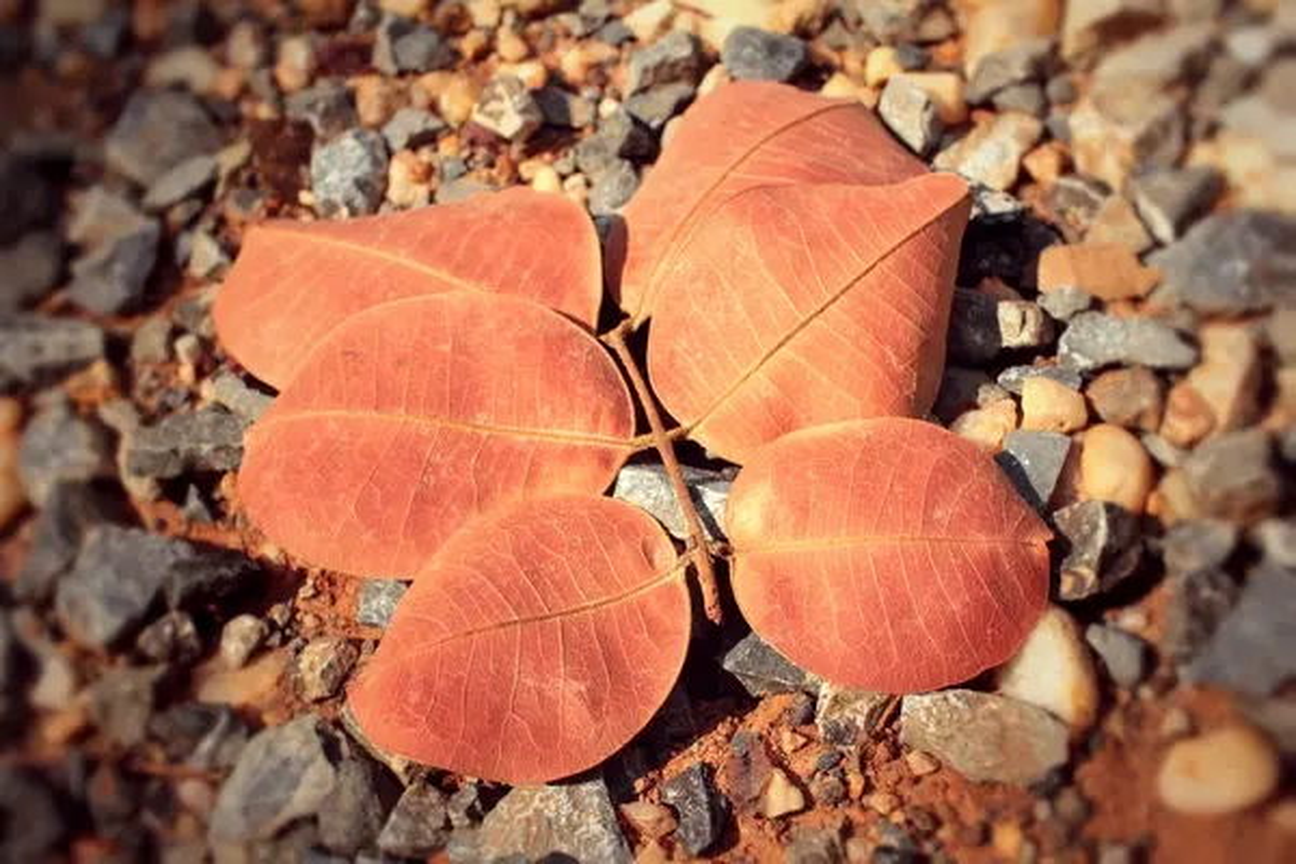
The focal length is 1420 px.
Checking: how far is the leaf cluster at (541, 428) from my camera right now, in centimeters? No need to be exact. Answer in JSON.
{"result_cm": 19}

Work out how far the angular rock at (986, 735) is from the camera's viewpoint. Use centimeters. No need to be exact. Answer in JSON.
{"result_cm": 18}

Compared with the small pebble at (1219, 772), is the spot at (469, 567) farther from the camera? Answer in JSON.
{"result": true}

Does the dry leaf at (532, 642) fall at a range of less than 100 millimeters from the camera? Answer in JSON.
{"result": false}

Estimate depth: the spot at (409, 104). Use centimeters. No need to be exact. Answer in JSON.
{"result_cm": 26}

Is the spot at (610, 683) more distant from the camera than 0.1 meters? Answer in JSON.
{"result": true}

